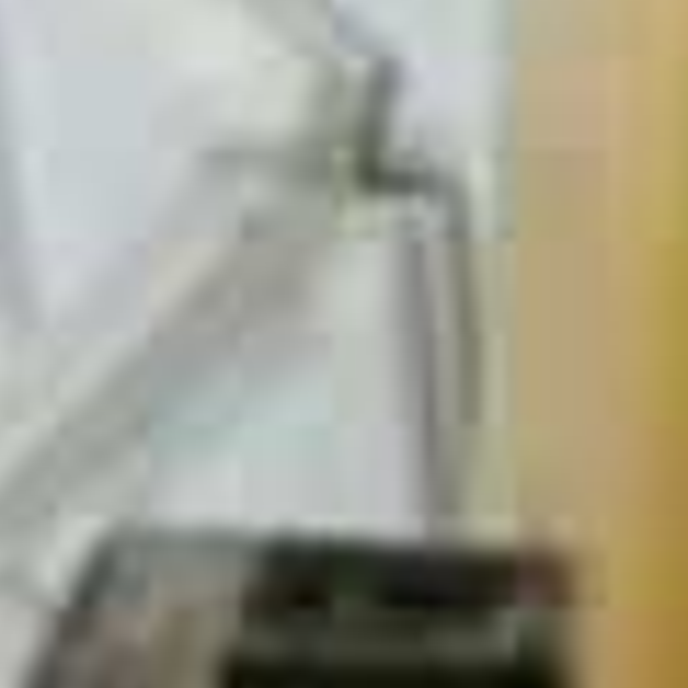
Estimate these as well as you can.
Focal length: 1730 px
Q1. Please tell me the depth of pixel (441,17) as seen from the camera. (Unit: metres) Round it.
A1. 0.14 metres

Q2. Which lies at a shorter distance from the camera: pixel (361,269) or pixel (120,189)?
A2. pixel (361,269)

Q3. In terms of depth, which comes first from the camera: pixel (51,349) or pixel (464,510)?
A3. pixel (464,510)

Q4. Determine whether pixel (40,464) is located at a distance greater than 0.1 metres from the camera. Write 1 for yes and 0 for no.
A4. 1

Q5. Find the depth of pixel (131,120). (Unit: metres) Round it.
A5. 0.18 metres

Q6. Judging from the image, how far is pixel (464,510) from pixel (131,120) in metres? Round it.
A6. 0.06 metres

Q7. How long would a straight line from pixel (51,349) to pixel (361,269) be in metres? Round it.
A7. 0.04 metres

